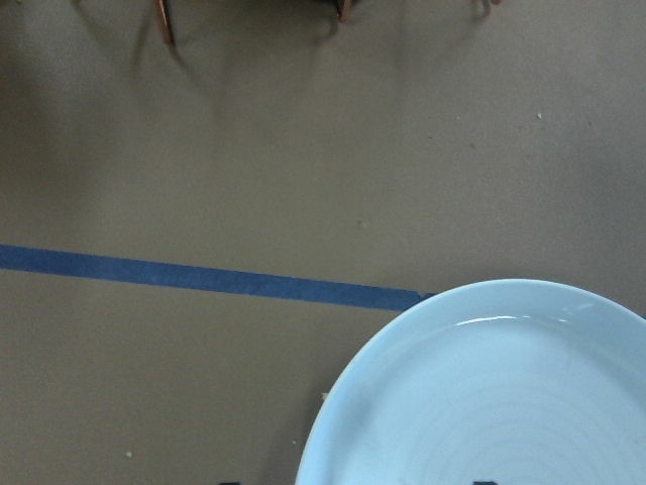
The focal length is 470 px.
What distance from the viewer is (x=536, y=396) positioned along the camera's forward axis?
0.195 meters

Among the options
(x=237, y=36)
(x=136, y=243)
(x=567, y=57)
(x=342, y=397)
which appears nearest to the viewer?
(x=342, y=397)

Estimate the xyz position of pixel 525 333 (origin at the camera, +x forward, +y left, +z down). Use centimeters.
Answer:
(20.0, -8.7, 3.8)

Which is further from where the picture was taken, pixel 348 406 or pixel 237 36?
pixel 237 36

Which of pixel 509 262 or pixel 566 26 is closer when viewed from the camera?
pixel 509 262

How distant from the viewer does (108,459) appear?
0.573ft

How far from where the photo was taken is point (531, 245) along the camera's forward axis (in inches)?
8.69

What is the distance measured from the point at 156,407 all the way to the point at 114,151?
113 mm

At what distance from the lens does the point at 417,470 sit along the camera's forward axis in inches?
7.12

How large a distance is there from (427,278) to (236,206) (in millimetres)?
91

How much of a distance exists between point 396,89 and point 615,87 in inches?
4.88

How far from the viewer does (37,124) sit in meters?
0.209

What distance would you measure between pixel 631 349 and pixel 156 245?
0.674 feet

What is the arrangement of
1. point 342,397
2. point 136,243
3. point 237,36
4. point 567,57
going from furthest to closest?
1. point 567,57
2. point 237,36
3. point 136,243
4. point 342,397

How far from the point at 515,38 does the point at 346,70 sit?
9.8 centimetres

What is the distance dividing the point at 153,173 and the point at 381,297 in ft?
0.377

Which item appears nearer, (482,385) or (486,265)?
(482,385)

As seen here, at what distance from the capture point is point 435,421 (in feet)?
0.612

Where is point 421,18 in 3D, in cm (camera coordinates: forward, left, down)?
(25.3, -5.3, -12.2)

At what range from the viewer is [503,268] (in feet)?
0.707

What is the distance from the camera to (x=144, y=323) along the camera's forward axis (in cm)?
19.0

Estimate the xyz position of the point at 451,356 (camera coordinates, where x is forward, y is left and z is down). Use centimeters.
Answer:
(19.4, -5.3, 4.6)

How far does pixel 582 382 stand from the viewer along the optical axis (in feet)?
0.652
